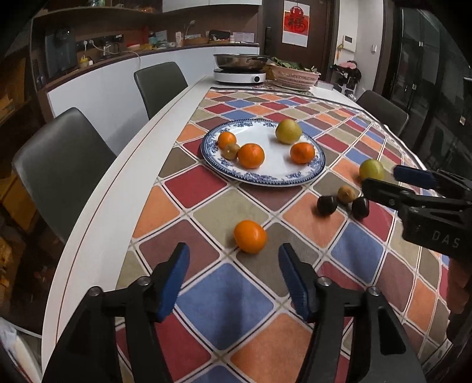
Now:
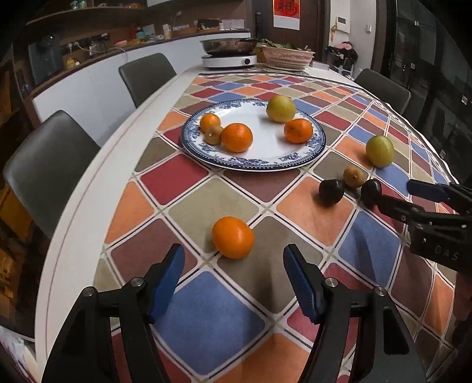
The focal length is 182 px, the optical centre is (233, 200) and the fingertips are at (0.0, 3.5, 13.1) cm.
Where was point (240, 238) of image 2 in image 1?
[257, 237]
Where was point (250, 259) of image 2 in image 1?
[263, 255]
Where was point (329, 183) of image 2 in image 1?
[325, 198]
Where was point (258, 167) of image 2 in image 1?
[269, 182]
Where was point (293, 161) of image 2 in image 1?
[297, 178]
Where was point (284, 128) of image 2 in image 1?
[291, 149]
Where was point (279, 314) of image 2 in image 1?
[284, 298]
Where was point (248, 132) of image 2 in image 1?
[261, 151]
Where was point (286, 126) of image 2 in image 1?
[292, 148]
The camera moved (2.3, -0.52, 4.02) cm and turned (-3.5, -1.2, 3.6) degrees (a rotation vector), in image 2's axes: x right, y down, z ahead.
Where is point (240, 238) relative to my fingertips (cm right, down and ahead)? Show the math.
Same point in image 1: (257, 237)
Lens distortion: small
Corrected for the turn = (257, 237) rotated by (3.5, 1.2, -3.6) degrees = (263, 224)
Disparity in x = 263 − 240 = 23 px
Pixels from centre = 263 − 233 = 30 px
Depth = (focal length × move right − pixels from centre × move ahead) / disparity = (182 × 2.3 − 30 × 4.02) / 23 = (418.6 − 120.6) / 23 = 298 / 23 = 13.0 cm
Right of the camera = (x − centre x) × depth / focal length = (240 − 233) × 13.0 / 182 = 0.5 cm
Down from the camera = (y − centre y) × depth / focal length = (238 − 200) × 13.0 / 182 = 2.7 cm
From the fingertips = (right, down, depth) − fingertips = (0.5, 2.7, 13.0) − (0.0, 3.5, 13.1) = (0.5, -0.8, -0.1) cm
Between the fingers? yes
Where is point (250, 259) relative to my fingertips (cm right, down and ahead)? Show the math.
Same point in image 1: (263, 255)
Lens distortion: small
Corrected for the turn = (263, 255) rotated by (3.5, 1.2, -3.6) degrees = (269, 241)
Disparity in x = 269 − 250 = 19 px
Pixels from centre = 269 − 233 = 36 px
Depth = (focal length × move right − pixels from centre × move ahead) / disparity = (182 × 2.3 − 36 × 4.02) / 19 = (418.6 − 144.72) / 19 = 273.88 / 19 = 14.4 cm
Right of the camera ≈ 1.4 cm
Down from the camera ≈ 4.9 cm
From the fingertips = (right, down, depth) − fingertips = (1.4, 4.9, 14.4) − (0.0, 3.5, 13.1) = (1.4, 1.4, 1.3) cm
Between the fingers? maybe
